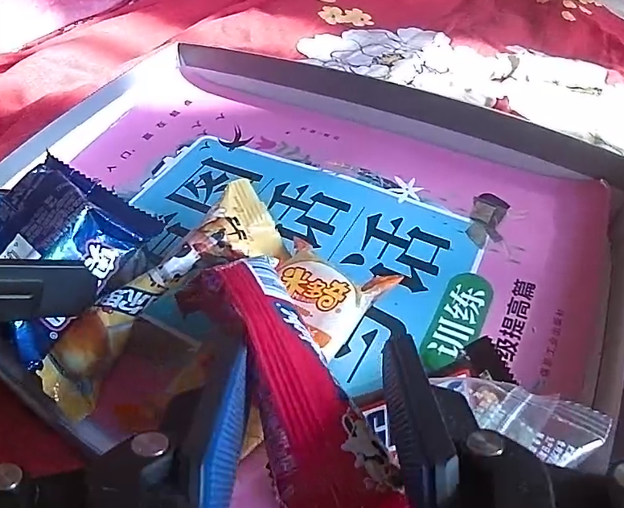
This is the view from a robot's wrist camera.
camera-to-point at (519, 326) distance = 7.3 inches
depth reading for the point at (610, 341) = 6.7 inches
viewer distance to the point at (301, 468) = 3.8 inches
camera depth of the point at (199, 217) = 9.2 inches
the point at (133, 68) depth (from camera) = 11.2 inches
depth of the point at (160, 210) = 9.4 inches
